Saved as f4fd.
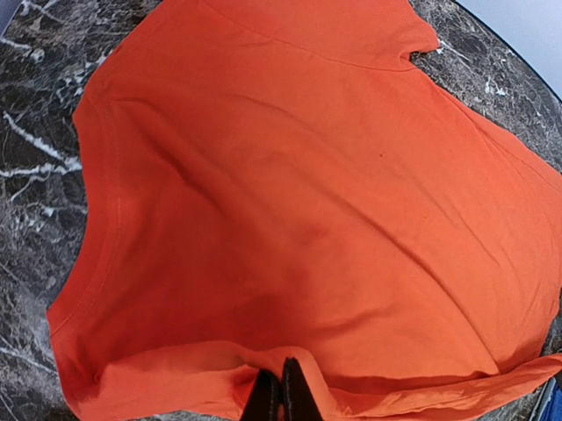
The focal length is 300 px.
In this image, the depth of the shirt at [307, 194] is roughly 21.7 cm.
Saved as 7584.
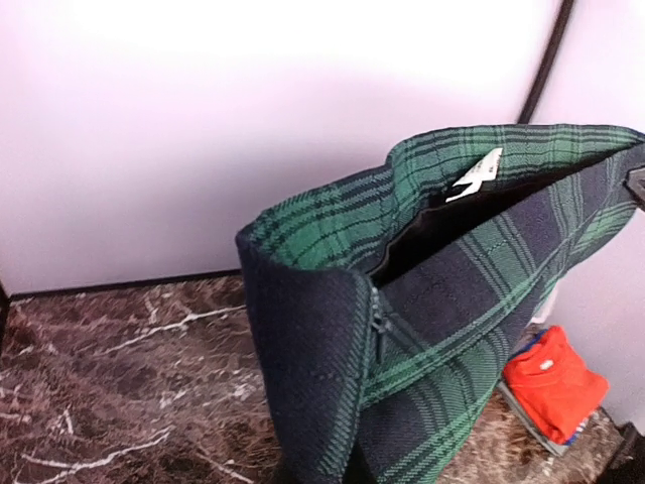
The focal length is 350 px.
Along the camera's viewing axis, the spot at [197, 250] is 63.4 cm out.
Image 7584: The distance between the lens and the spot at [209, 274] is 66.9 cm.
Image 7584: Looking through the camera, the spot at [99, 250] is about 53.9 cm away.
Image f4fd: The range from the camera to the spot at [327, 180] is 22.0 cm.
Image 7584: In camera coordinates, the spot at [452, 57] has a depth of 58.9 cm.
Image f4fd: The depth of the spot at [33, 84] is 17.6 cm.
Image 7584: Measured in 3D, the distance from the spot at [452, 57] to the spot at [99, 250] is 77.0 cm.
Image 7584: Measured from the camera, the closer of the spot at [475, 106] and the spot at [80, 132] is the spot at [80, 132].
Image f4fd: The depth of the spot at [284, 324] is 21.5 cm.
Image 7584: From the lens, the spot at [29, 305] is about 47.1 cm away.
